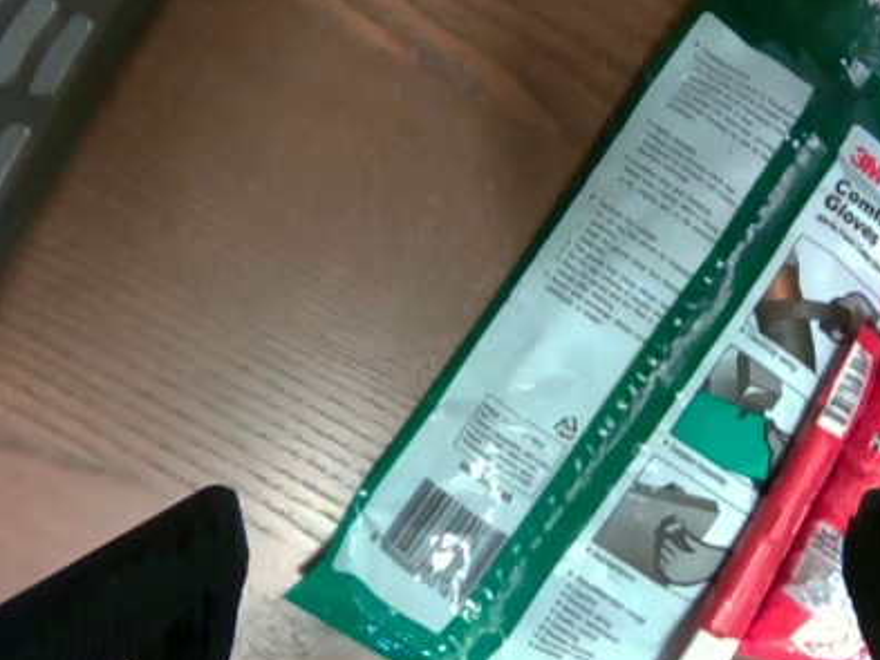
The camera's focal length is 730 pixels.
Increasing the gripper's distance from the white barcode at pixel (x=442, y=542) requires a lateral move to the right.
The vertical direction in the image that takes the gripper toward the white barcode at pixel (x=442, y=542) is down.
